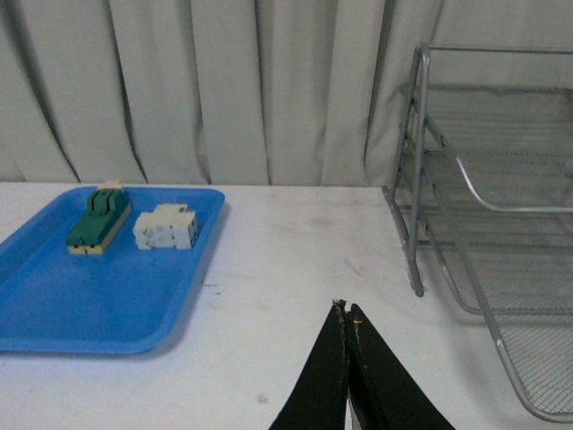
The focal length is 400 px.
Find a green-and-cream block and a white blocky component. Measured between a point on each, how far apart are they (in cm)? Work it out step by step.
Green-and-cream block: at (97, 224), depth: about 56.3 cm
White blocky component: at (167, 228), depth: about 55.0 cm
Difference across the image: about 10.5 cm
Depth difference = 56.3 - 55.0 = 1.3 cm
Distance = sqrt(difference across the image^2 + depth difference^2) = sqrt(10.5^2 + 1.3^2) = 10.6 cm
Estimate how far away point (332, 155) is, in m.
0.689
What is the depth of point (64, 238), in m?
0.586
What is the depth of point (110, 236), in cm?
57.2
